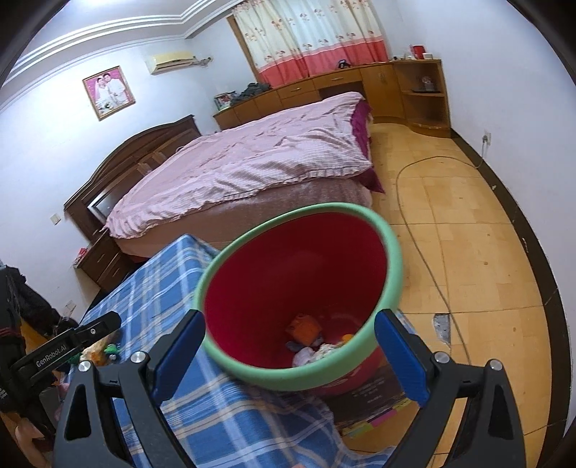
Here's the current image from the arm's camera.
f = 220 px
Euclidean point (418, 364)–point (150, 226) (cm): 133.9
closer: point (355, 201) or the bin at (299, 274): bin at (299, 274)
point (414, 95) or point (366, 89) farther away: point (366, 89)
